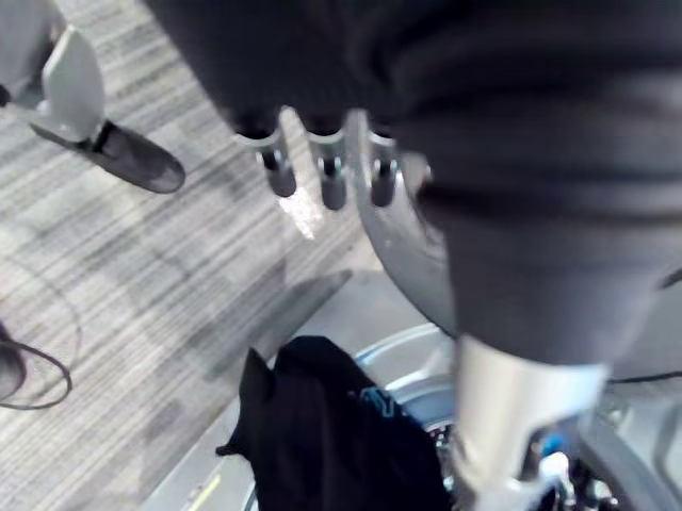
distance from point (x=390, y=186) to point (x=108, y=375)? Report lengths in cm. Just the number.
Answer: 54.1
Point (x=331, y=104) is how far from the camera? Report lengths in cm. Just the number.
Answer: 7.4
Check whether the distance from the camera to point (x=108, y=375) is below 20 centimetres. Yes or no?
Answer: No.
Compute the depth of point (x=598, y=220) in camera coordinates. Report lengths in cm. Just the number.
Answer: 4.6
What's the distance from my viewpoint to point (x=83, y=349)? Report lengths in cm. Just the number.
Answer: 46.2
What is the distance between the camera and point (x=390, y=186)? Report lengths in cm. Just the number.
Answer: 15.5
